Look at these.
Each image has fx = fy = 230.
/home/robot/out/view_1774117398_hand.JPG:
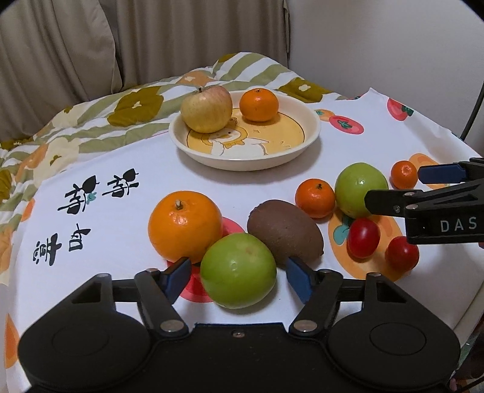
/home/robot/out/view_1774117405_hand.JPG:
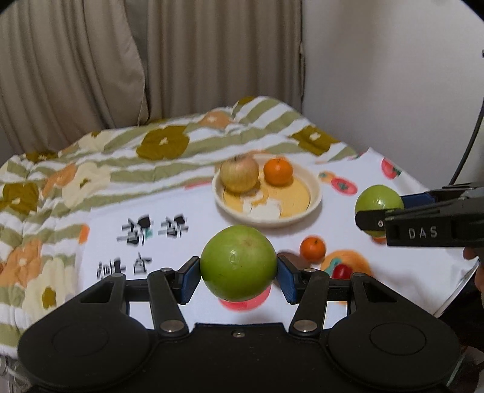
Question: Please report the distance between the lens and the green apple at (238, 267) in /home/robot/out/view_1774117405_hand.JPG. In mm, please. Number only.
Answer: 124

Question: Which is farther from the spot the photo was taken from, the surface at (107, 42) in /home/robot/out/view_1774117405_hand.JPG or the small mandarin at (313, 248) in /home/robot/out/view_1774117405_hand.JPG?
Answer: surface at (107, 42) in /home/robot/out/view_1774117405_hand.JPG

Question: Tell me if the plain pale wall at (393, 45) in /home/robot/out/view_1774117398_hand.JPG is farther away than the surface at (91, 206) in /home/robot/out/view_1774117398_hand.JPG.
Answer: Yes

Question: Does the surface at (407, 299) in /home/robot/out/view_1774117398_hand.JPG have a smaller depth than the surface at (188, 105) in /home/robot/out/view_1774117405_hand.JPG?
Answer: Yes

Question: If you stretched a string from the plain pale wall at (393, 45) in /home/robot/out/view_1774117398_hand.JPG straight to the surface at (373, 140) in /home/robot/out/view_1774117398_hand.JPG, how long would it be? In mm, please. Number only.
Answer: 722

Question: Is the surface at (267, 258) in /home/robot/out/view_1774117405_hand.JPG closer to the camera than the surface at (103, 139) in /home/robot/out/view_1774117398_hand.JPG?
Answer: Yes

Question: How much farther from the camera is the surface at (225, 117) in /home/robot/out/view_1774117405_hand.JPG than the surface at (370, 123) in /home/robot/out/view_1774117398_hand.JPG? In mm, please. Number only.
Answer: 857

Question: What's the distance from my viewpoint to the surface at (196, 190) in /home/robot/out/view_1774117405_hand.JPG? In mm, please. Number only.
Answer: 452

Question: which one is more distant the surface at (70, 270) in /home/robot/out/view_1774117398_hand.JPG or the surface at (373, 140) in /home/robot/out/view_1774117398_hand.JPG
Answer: surface at (373, 140) in /home/robot/out/view_1774117398_hand.JPG

